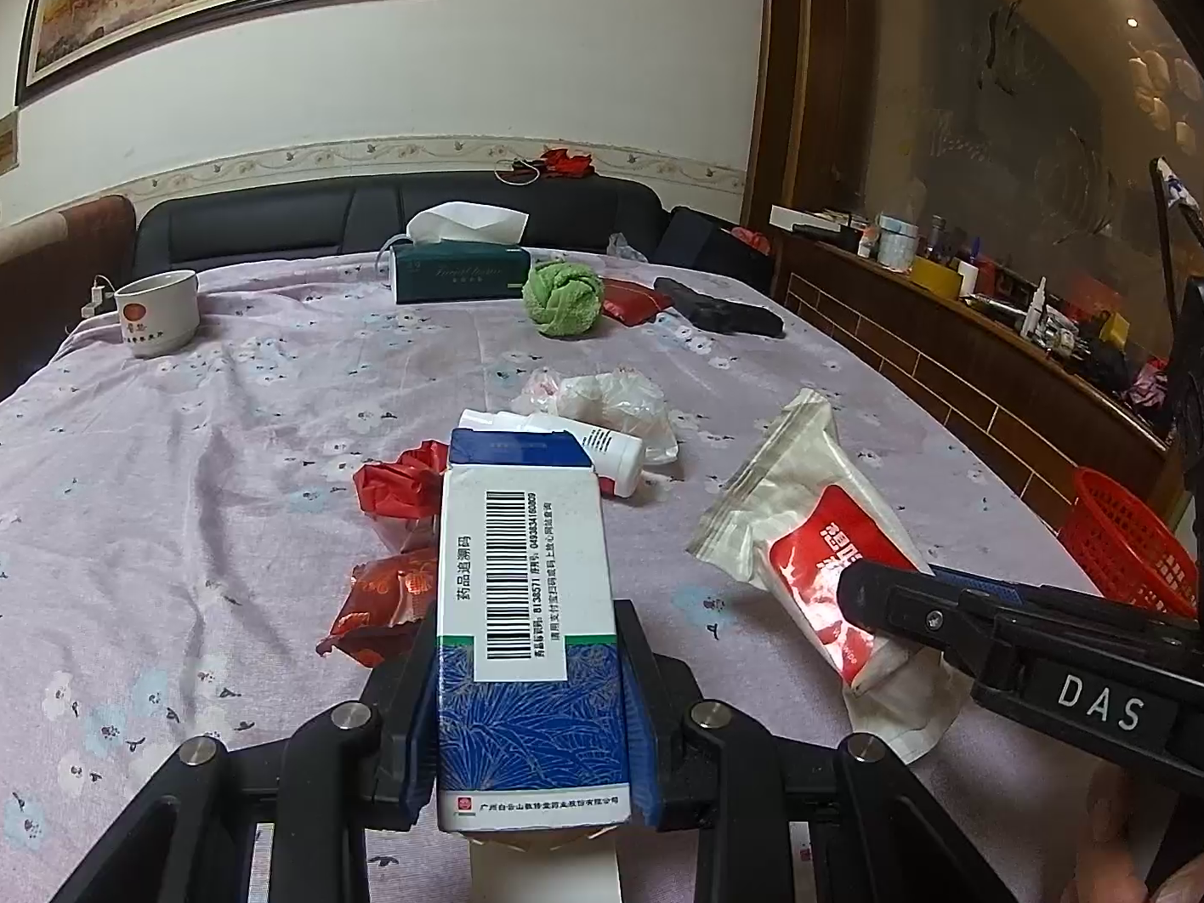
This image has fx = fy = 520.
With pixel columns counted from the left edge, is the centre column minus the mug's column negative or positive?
positive
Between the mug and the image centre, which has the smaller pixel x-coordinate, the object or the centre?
the object
